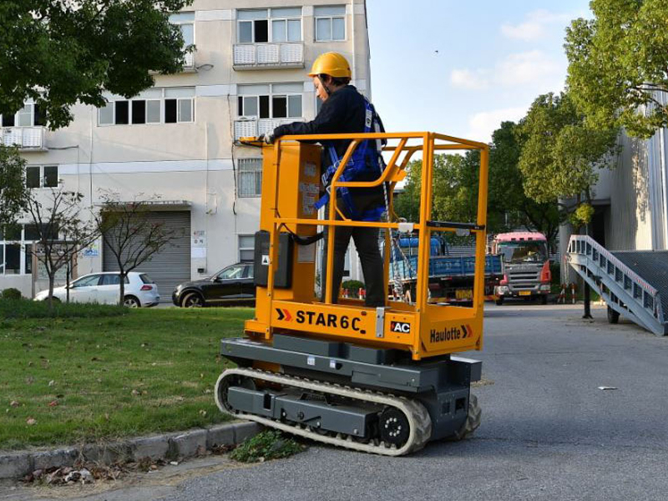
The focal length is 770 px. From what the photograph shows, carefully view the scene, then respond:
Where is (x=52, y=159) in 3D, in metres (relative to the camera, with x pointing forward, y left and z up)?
(35.34, 12.85, 4.17)

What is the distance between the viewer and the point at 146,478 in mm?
5305

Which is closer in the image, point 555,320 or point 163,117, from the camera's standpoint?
point 555,320

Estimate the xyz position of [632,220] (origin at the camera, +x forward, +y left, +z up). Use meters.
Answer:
(34.50, -13.29, 1.32)

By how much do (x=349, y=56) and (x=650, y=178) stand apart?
45.2 ft

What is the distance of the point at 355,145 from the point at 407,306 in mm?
1523

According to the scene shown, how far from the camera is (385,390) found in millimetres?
5762

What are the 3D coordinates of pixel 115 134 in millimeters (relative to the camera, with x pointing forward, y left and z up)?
(35125, 9898, 5242)

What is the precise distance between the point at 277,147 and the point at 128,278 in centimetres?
2224

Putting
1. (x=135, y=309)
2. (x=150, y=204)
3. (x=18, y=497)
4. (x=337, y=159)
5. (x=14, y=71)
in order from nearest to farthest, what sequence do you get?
(x=18, y=497) → (x=337, y=159) → (x=14, y=71) → (x=135, y=309) → (x=150, y=204)

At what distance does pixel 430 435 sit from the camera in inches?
221

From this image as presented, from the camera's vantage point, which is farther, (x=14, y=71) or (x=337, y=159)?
(x=14, y=71)

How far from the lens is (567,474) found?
5129mm

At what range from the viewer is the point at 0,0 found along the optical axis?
12.7 metres

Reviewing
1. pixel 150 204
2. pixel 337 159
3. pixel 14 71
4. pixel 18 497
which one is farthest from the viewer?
pixel 150 204

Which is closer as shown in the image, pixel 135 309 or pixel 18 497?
pixel 18 497

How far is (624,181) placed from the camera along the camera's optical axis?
117 ft

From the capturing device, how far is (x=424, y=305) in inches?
217

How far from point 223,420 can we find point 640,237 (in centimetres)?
3041

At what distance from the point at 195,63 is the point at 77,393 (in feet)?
97.9

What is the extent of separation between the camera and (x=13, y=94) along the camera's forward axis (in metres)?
13.7

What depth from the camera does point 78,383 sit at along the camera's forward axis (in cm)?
765

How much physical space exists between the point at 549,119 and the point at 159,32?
23.9 meters
